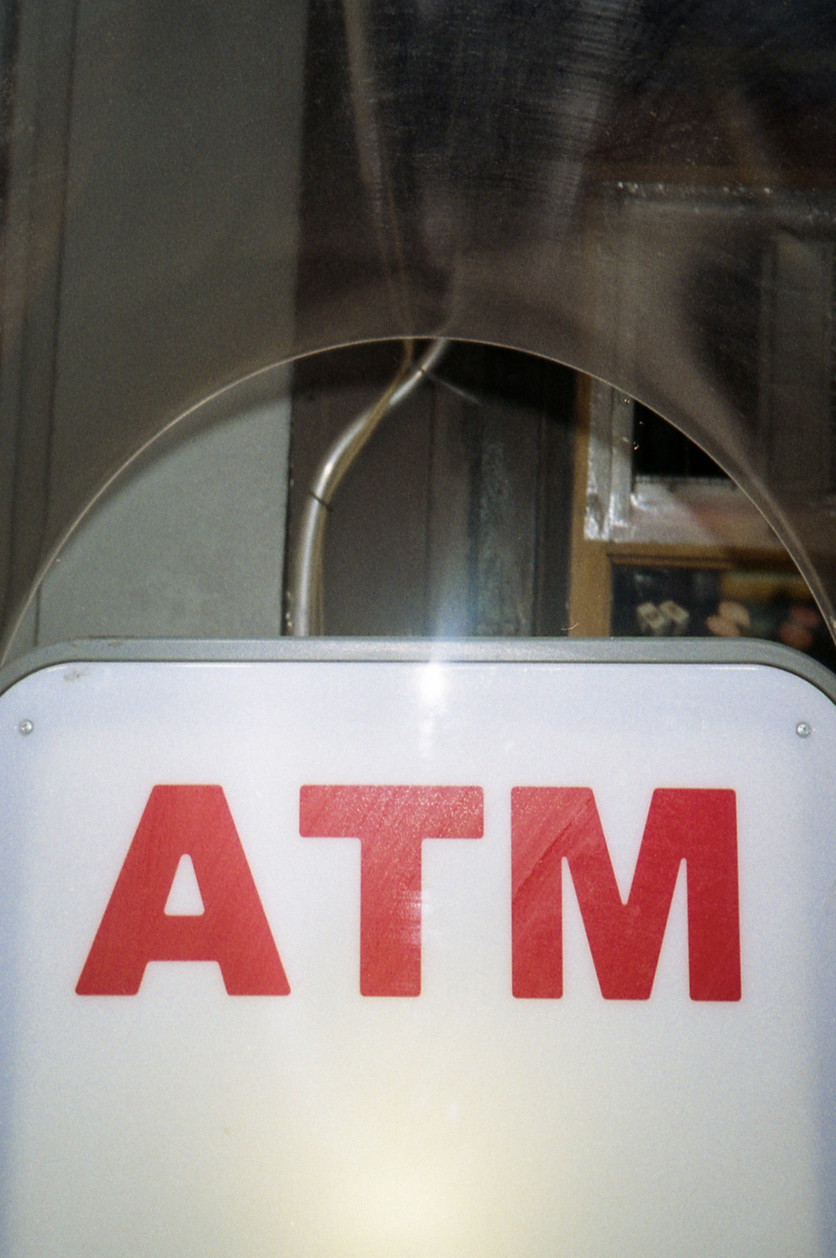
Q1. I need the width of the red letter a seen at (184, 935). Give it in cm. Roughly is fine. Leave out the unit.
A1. 8

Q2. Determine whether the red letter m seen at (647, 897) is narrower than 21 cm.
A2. yes

